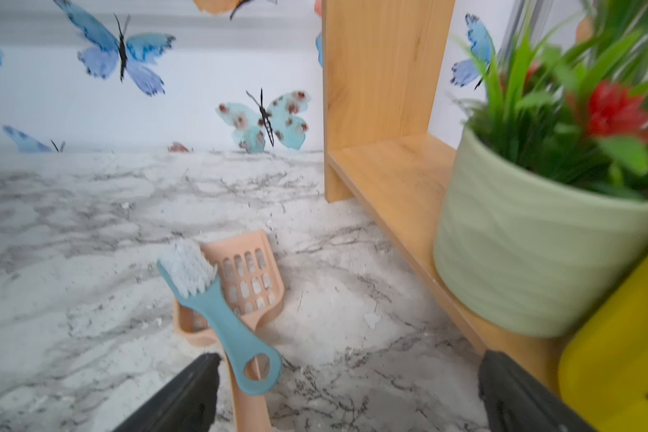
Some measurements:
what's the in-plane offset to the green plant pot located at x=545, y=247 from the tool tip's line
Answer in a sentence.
In its own frame, the gripper should go toward the green plant pot by 0.086 metres right and 0.023 metres up.

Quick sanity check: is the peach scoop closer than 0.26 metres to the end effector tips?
yep

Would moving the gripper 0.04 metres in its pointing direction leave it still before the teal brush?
yep

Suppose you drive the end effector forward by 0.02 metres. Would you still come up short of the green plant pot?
yep

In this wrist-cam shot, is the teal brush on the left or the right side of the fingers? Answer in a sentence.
In this image, the teal brush sits on the gripper's left.

